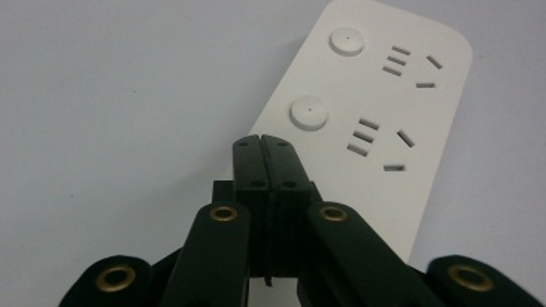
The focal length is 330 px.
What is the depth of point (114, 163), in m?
0.154
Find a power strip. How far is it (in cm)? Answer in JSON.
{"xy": [361, 108], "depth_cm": 13.1}
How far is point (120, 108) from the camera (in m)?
0.166
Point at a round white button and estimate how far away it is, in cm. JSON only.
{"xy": [308, 109], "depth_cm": 12.9}
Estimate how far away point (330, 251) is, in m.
0.065
